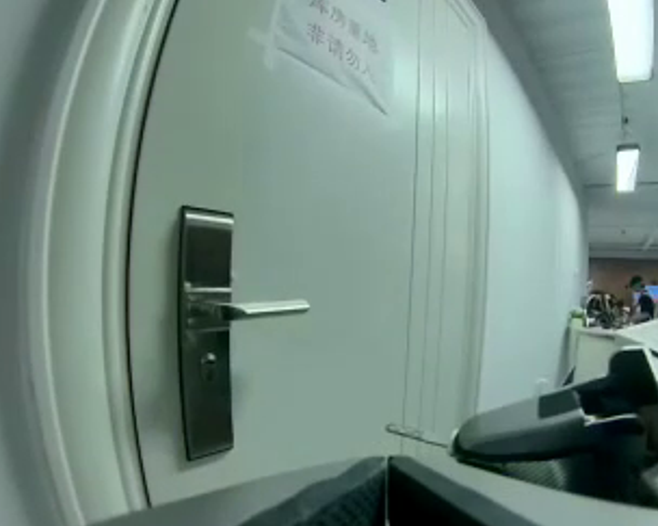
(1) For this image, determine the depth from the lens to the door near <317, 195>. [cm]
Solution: Roughly 55 centimeters from the viewpoint.
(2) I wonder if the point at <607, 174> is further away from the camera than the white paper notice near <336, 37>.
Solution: Yes.
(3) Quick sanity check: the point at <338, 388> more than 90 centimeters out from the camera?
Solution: No.
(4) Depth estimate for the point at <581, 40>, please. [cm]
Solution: The point at <581, 40> sits about 138 centimeters away.
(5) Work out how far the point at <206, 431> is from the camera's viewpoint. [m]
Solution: I'd estimate 0.40 meters.
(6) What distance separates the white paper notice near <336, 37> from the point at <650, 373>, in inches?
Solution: roughly 27 inches
